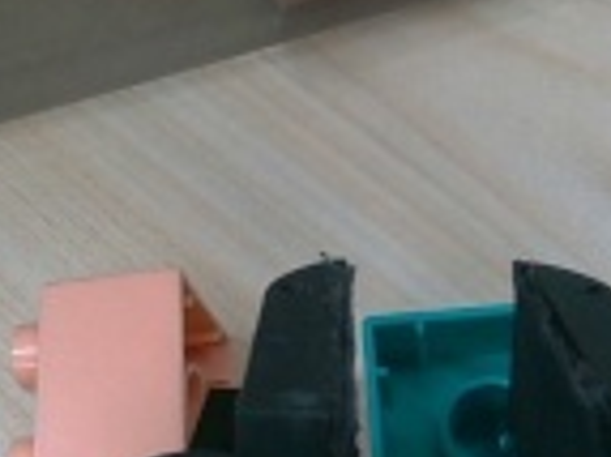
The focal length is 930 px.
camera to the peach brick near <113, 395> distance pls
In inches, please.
The depth is 5 in.
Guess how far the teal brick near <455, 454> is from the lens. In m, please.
The camera is 0.11 m from the teal brick near <455, 454>.
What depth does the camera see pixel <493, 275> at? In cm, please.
15 cm from the camera.
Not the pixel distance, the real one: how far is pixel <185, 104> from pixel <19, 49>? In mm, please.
That's roughly 34 mm.
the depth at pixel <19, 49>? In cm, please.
18 cm or so.
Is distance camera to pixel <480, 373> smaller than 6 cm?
no
